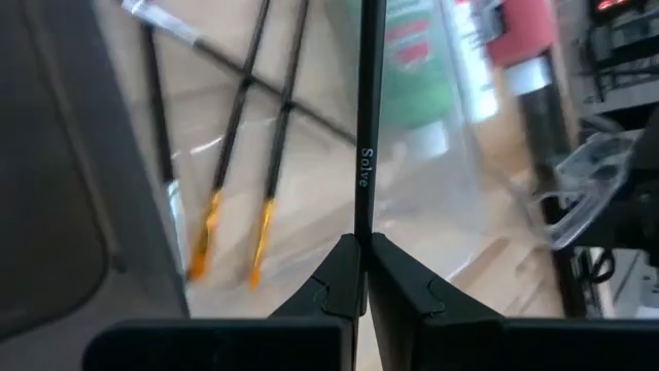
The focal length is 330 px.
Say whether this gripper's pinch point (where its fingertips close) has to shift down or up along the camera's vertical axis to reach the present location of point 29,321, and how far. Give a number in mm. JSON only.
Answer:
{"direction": "down", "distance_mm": 31}

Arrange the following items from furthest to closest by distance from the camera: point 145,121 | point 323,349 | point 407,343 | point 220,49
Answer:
point 220,49 > point 145,121 > point 407,343 > point 323,349

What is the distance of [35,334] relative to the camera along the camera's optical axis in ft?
0.41

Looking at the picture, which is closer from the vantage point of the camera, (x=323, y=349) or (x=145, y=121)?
(x=323, y=349)

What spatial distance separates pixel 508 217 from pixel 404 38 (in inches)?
9.68

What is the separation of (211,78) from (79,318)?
0.12 m

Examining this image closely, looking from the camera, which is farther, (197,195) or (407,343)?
(197,195)

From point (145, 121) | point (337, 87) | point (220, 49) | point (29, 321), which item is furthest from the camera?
point (337, 87)

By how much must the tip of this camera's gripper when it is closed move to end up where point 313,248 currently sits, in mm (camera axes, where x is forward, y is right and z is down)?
(95, -22, 17)

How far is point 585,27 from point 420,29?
394.1 centimetres

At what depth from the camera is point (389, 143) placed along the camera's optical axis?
0.23 meters

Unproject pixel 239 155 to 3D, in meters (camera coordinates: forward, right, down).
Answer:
(0.180, -0.050, -0.018)

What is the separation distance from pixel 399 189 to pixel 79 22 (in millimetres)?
205

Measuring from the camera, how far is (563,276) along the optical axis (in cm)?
41.6

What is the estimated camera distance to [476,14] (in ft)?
0.77

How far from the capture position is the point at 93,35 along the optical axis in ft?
0.47

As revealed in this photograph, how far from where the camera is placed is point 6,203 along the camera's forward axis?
0.12m

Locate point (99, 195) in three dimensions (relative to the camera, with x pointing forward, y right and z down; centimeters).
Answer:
(14.1, -9.9, 0.3)

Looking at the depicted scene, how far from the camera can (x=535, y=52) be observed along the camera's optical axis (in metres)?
0.24

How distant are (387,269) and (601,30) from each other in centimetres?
415.2

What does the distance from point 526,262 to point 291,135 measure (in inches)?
12.69

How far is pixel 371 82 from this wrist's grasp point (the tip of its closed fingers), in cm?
5.2

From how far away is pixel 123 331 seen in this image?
0.113 ft

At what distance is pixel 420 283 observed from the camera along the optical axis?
0.233ft

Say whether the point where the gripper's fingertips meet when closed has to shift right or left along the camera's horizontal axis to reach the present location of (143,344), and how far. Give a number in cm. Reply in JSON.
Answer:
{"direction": "left", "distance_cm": 3.0}

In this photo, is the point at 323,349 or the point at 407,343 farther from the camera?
the point at 407,343

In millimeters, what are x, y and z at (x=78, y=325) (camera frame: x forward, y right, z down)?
(133, -102, 55)
